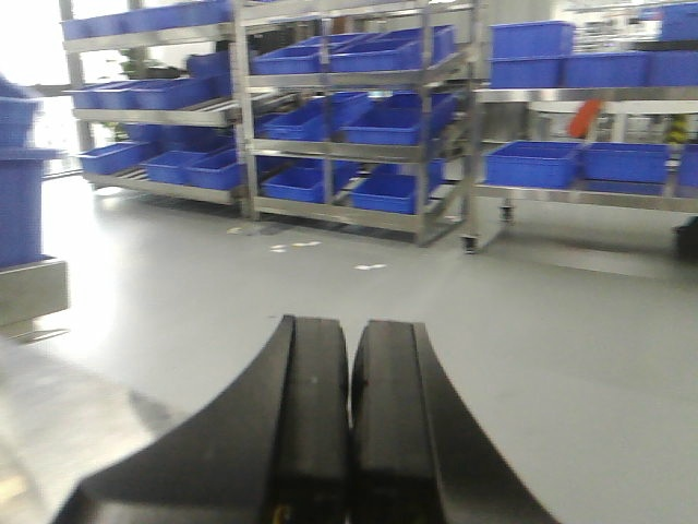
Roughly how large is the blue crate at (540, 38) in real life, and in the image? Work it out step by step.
True size ≈ 38.5 cm
Edges: (493, 40), (572, 38)
Apparent size = √((572 - 493)² + (40 - 38)²) = 79 px
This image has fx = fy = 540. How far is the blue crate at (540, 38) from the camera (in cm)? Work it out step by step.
Distance from the camera = focal length × true size / apparent size = 540 × 38.5 / 79 = 263.2 cm
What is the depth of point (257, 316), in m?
2.260
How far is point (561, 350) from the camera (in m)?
1.903
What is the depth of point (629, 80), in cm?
239.6
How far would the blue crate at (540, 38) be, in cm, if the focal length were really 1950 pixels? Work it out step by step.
Distance from the camera = focal length × true size / apparent size = 1950 × 38.5 / 79 = 950.3 cm
